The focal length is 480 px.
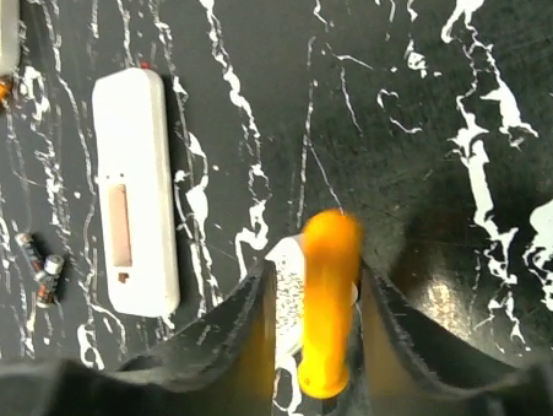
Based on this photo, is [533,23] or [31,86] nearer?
[533,23]

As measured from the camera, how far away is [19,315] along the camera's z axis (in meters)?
0.409

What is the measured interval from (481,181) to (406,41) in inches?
2.33

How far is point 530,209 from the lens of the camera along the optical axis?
0.150 metres

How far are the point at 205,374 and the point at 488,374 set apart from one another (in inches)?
1.66

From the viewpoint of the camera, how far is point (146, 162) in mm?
257

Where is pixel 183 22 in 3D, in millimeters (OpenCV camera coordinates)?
(-48, -96, 255)

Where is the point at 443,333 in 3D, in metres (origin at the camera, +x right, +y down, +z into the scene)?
(0.032, 0.024, 0.090)

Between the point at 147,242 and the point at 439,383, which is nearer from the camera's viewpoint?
the point at 439,383

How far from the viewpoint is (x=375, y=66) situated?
0.184m

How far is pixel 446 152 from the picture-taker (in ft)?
0.550

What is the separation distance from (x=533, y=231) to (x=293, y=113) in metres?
0.110

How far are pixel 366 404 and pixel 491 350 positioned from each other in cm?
6.1

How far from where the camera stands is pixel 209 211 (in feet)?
0.824

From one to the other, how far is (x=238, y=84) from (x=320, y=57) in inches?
1.90

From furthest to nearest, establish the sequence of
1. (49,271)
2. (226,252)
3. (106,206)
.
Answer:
(49,271)
(106,206)
(226,252)

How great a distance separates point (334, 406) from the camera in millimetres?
203

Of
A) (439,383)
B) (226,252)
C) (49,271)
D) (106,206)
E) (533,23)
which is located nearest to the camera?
(439,383)

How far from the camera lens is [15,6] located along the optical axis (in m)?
0.366

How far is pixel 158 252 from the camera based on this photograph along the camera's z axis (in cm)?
25.7

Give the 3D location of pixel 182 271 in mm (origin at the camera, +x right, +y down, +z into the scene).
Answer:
(-51, 35, 269)

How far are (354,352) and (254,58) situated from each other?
0.457 ft
